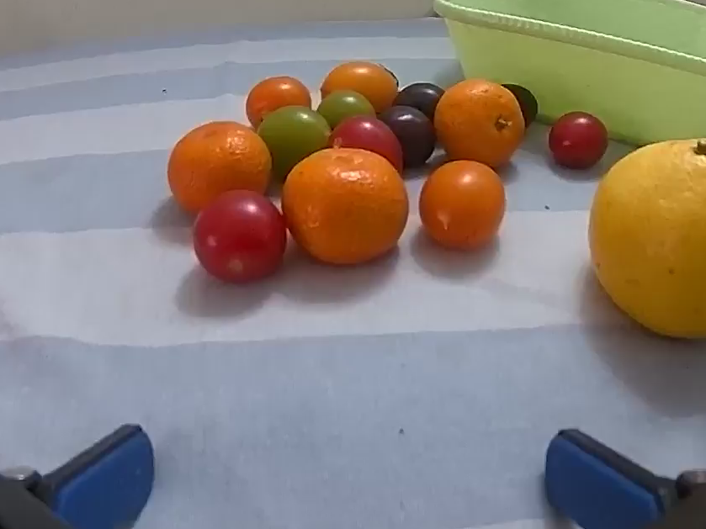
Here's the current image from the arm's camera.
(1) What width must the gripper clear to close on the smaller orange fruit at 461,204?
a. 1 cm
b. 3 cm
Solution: b
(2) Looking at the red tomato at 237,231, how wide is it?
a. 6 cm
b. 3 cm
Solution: b
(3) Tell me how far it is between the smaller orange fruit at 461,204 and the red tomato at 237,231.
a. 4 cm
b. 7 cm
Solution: b
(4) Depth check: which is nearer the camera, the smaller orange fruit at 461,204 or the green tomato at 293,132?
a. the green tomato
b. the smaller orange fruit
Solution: b
